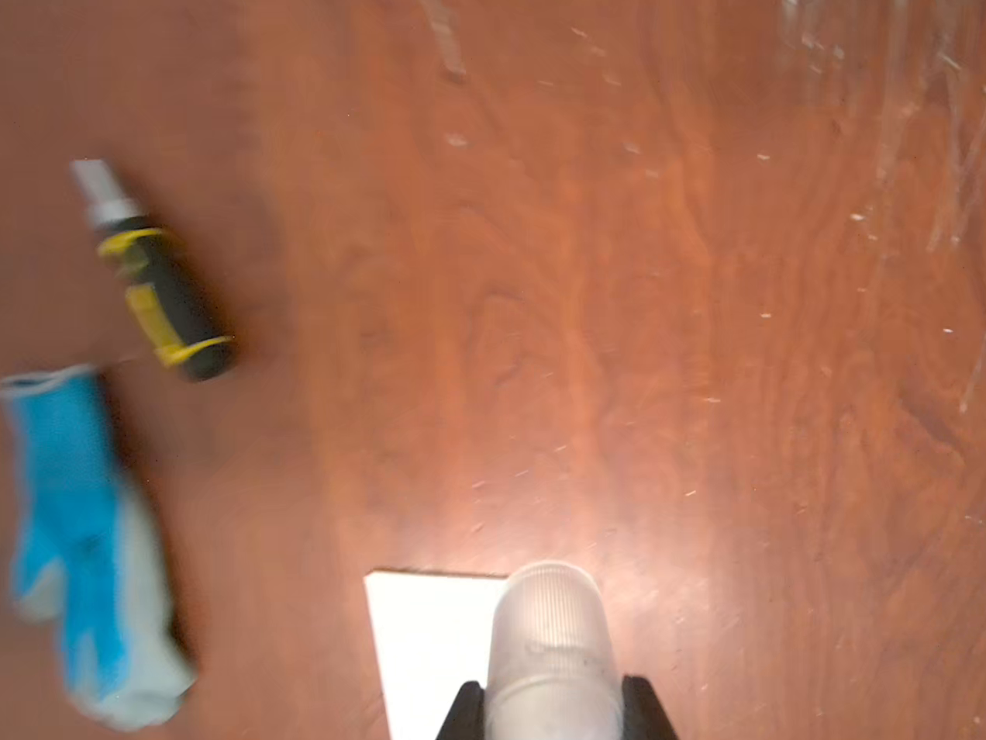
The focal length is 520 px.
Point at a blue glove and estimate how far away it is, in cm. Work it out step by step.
Pixel: (90, 565)
Edges: (34, 373), (127, 729)
Apparent span = sqrt((127 - 34)**2 + (729 - 373)**2) = 368 px
Actual span ~ 22.9 cm
Depth = focal length * actual span / apparent span = 520 * 22.9 / 368 = 32.4 cm
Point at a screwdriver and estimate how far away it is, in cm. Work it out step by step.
Pixel: (193, 346)
Edges: (82, 159), (212, 376)
Apparent span = sqrt((212 - 82)**2 + (376 - 159)**2) = 253 px
Actual span ~ 12.6 cm
Depth = focal length * actual span / apparent span = 520 * 12.6 / 253 = 25.9 cm
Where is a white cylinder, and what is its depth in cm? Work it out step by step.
Pixel: (555, 710)
Edges: (488, 669), (616, 669)
Apparent span = 616 - 488 = 128 px
Actual span ~ 2.2 cm
Depth = focal length * actual span / apparent span = 520 * 2.2 / 128 = 8.9 cm
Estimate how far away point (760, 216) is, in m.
0.216
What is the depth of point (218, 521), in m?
0.322
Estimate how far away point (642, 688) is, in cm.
8.9
